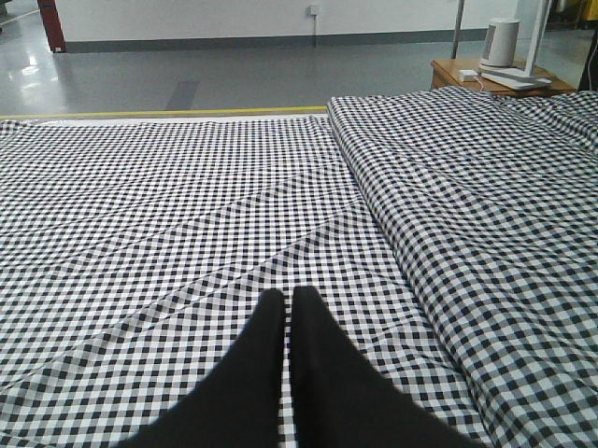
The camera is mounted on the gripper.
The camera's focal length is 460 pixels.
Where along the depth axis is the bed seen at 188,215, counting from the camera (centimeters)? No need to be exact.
99
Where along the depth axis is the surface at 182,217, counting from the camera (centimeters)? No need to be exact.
98
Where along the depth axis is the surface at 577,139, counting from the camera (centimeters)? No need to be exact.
116
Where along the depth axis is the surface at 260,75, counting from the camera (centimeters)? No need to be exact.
389
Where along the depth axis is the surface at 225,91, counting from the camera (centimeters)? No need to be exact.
353
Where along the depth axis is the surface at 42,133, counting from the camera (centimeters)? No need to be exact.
144
